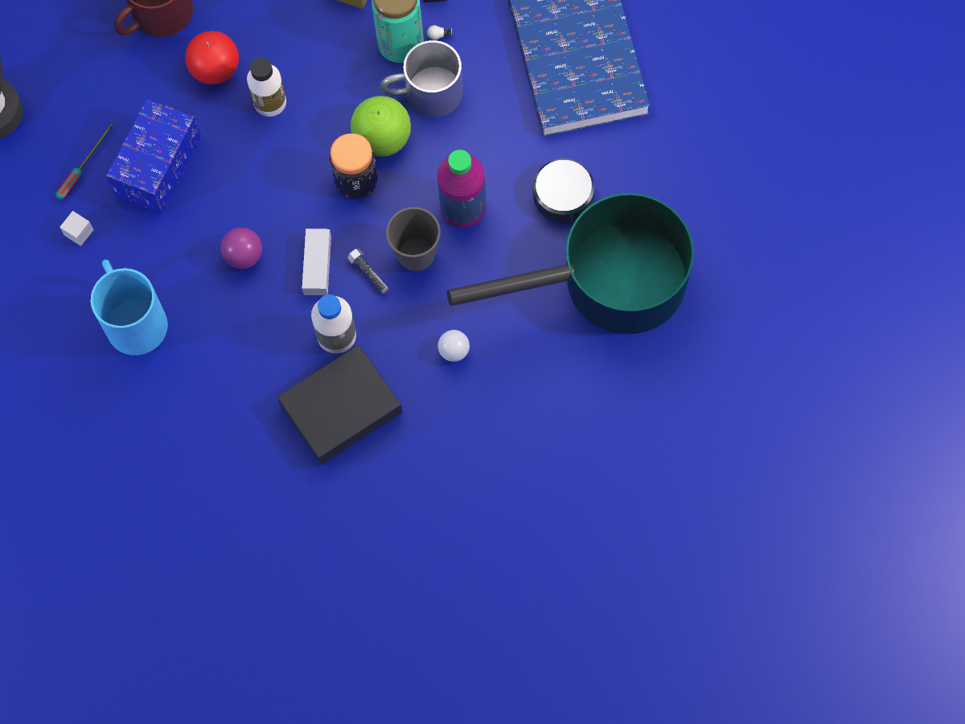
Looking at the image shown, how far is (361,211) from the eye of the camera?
290.5 cm

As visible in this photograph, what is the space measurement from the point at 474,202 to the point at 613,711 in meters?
0.706

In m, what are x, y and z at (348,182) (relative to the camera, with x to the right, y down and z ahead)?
(-0.184, -0.246, 2.854)

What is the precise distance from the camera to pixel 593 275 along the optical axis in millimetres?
2861

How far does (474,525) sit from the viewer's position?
108.30 inches

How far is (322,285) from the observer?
284.2cm

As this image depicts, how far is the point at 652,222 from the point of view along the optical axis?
2861 millimetres

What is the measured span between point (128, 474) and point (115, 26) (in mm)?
646

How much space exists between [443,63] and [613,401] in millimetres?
551

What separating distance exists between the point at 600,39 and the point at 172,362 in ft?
2.478

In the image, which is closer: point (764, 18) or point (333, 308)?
point (333, 308)

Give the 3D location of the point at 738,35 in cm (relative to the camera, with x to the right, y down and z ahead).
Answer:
(36.7, -46.7, 298.3)

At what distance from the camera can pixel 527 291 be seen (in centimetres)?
285.9

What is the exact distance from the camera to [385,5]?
285.1cm

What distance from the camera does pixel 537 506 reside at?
2.758 m

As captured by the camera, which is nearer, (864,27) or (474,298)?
(474,298)

